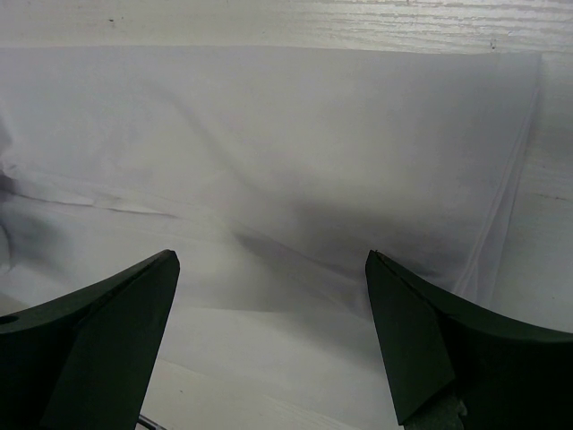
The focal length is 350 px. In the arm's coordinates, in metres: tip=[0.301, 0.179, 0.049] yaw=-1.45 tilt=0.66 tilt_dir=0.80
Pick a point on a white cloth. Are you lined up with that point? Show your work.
White cloth: at (271, 165)
Spot straight below the gripper: (305, 229)
Gap right in the picture ≈ -0.018 m
Gap up in the picture ≈ 0.031 m
Picture right, in the arm's axes = (cos(yaw), sin(yaw)) = (cos(-1.45), sin(-1.45)) = (0.121, -0.993)
Picture up, in the arm's axes = (-sin(yaw), cos(yaw)) = (0.993, 0.121)
Move = gap right × picture right + gap up × picture up = -0.018 × (0.121, -0.993) + 0.031 × (0.993, 0.121) = (0.029, 0.022) m
Goal = tip + move = (0.301, 0.179) + (0.029, 0.022) = (0.330, 0.201) m
Length of the move = √(0.029² + 0.022²) = 0.036 m
Lined up (within 0.02 m)? 0.036 ≥ 0.02, so no
